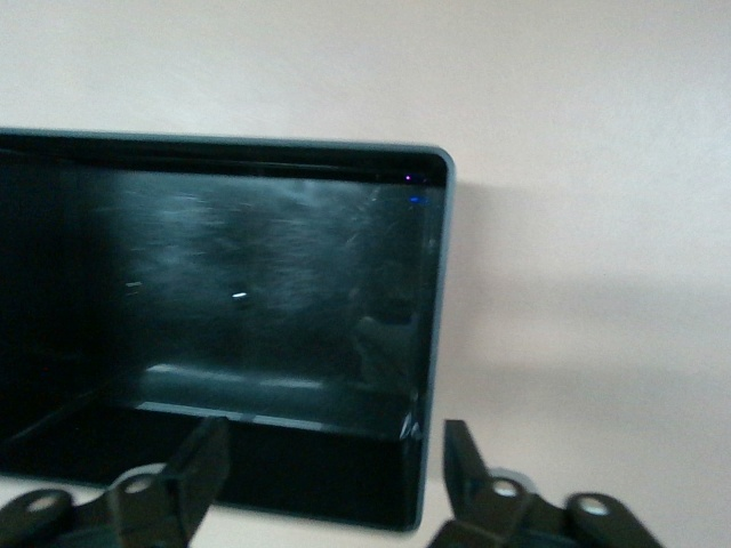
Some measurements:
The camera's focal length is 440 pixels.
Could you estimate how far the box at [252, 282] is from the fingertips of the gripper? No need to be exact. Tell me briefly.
Approximately 197 mm.

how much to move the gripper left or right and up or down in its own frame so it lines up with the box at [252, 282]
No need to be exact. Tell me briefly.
Go 75 mm left and 34 mm up.

